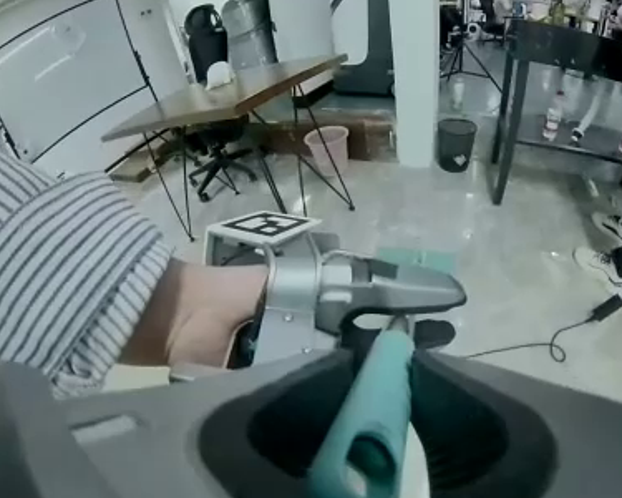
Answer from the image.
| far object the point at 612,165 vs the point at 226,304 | The point at 612,165. |
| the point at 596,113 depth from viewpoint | 55.7 centimetres. |
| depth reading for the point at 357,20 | 127.1 centimetres. |
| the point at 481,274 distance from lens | 83.3 centimetres. |
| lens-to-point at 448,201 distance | 114.2 centimetres. |
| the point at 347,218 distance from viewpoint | 126.8 centimetres. |
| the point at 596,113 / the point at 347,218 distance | 135.6 centimetres. |
